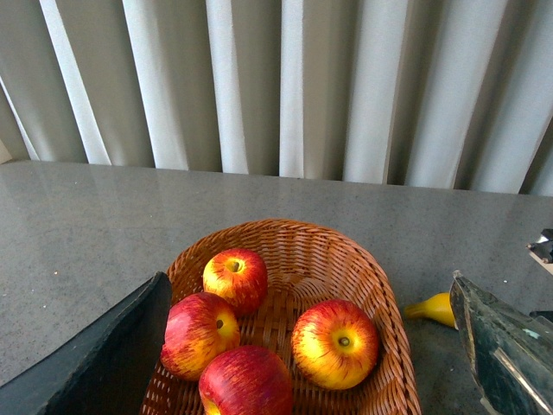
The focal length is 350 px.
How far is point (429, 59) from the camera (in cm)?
56.6
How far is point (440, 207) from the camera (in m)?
0.61
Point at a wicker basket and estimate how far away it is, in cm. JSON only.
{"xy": [315, 264], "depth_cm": 42.9}
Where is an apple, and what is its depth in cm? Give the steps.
Pixel: (334, 337)
Edges: (303, 375), (365, 313)
Apparent size = sqrt((365 - 303)**2 + (375 - 313)**2) = 88 px
Physical size ~ 7.5 cm
Distance from the camera = focal length * physical size / apparent size = 350 * 7.5 / 88 = 29.8 cm
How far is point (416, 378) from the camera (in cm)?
33.6
